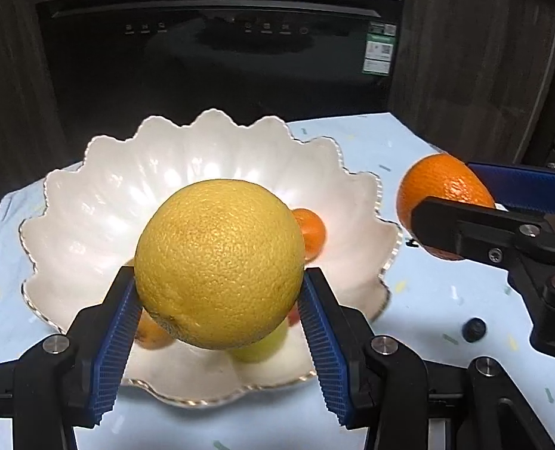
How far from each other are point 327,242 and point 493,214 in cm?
21.2

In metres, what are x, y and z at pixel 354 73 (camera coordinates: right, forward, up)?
(0.125, 0.523, 0.228)

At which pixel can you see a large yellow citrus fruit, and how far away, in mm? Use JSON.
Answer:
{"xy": [219, 263], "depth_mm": 92}

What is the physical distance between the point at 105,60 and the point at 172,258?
0.553 metres

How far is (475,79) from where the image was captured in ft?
1.691

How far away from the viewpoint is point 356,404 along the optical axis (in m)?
0.070

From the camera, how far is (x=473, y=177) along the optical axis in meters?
0.132

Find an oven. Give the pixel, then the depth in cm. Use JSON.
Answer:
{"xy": [218, 45], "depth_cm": 49.4}

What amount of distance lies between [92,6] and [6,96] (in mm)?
211

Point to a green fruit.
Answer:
(260,346)

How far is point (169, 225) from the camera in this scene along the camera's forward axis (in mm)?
97

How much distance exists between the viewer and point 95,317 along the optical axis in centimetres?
8.5

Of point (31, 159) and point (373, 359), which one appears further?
point (31, 159)

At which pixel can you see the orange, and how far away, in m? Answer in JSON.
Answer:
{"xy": [442, 191], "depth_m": 0.129}

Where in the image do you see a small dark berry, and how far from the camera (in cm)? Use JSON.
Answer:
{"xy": [473, 329], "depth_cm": 26.2}

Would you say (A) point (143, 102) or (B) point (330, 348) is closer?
(B) point (330, 348)

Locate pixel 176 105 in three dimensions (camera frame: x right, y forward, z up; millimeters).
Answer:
(-166, 569, 197)

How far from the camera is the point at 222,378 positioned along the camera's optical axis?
0.216 meters

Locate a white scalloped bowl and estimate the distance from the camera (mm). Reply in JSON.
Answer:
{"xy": [117, 206], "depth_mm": 307}

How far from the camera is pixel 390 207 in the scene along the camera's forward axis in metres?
0.375

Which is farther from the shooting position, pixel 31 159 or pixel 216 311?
pixel 31 159

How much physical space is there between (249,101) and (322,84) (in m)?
0.121

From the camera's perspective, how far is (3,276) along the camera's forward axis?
0.254 m
